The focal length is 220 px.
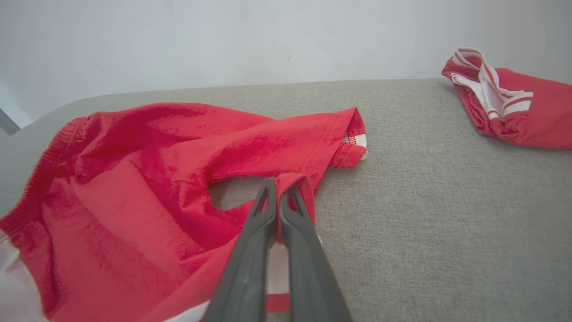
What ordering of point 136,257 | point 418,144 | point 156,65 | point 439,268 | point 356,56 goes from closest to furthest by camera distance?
1. point 439,268
2. point 136,257
3. point 418,144
4. point 356,56
5. point 156,65

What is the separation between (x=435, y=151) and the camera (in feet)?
0.701

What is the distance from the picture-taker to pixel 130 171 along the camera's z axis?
20.5 cm

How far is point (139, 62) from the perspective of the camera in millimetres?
592

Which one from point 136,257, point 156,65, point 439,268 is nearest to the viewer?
point 439,268

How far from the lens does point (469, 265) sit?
139 millimetres

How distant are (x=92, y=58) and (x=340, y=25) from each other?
0.682 meters

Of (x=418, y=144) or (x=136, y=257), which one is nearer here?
(x=136, y=257)

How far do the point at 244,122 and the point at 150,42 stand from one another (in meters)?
0.514

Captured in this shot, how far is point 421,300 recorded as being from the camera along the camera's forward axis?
0.422ft

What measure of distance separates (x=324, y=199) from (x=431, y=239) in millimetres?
82

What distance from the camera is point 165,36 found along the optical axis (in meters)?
0.538

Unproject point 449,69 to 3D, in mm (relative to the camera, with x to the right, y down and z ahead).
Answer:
(241, -161, 316)

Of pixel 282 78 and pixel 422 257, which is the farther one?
pixel 282 78

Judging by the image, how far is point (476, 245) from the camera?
14.8 cm

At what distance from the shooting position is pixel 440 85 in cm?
33.3

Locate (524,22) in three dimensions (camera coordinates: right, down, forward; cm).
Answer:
(47.3, -30.8, 40.0)

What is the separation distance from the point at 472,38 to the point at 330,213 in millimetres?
542

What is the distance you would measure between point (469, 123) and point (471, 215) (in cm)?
13.8

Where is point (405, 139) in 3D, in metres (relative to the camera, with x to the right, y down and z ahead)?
(0.126, -0.041, 0.231)

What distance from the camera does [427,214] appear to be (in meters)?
0.167

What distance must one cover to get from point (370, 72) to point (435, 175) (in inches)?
16.39

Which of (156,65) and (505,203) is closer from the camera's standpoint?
(505,203)
